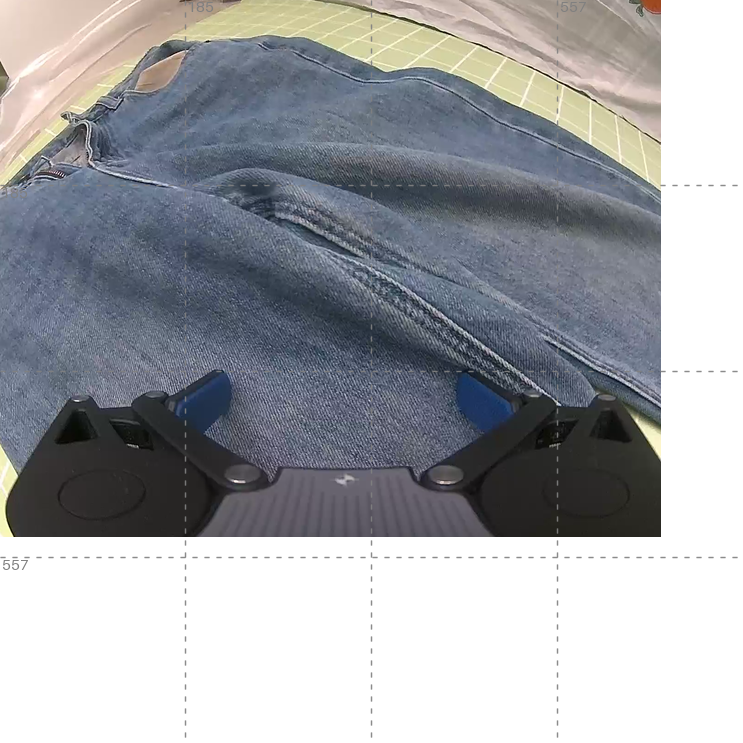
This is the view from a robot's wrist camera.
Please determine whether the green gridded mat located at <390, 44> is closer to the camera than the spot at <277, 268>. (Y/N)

N.

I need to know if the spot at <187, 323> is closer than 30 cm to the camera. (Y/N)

Y.

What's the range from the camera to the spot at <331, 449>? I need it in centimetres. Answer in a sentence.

The distance from the camera to the spot at <331, 449> is 13 cm.

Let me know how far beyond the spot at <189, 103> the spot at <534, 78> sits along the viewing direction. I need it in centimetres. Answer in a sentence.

The depth of the spot at <534, 78> exceeds that of the spot at <189, 103> by 10 cm.

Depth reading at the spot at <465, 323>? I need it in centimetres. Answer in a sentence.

The distance from the camera to the spot at <465, 323> is 13 cm.

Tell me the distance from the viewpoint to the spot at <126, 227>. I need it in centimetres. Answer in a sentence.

The photo places the spot at <126, 227> at a depth of 16 cm.

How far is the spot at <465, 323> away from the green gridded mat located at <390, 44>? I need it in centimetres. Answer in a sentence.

Going straight from the spot at <465, 323> to the green gridded mat located at <390, 44> covers 40 cm.

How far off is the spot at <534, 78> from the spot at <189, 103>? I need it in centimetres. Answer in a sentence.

The 3D distance between the spot at <189, 103> and the spot at <534, 78> comes to 41 cm.

